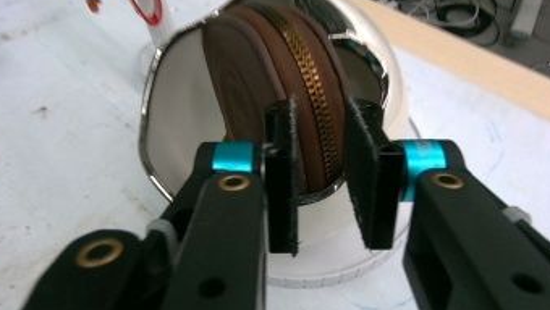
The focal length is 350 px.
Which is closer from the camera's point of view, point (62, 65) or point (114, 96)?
point (114, 96)

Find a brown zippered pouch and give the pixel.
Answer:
(249,76)

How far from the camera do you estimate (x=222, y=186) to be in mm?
74

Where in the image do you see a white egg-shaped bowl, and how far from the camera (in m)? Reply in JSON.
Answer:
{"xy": [175, 92], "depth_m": 0.196}

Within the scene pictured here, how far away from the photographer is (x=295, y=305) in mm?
193

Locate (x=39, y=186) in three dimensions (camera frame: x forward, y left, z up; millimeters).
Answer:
(246, 159, -21)

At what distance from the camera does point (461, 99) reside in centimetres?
27.0

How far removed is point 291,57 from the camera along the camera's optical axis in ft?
0.396

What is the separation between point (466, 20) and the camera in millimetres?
1332

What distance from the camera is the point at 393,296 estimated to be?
192mm

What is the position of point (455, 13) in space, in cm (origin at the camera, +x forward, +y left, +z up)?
(136.3, -72.6, 57.0)

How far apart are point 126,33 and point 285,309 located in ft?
0.945

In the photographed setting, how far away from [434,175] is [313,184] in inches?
2.18

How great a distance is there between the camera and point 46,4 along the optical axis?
373 mm

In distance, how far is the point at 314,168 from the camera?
4.87 inches

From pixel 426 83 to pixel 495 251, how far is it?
0.255 meters

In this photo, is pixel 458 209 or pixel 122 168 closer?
pixel 458 209

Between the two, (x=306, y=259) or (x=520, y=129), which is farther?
(x=520, y=129)

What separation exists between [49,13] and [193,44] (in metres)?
0.264
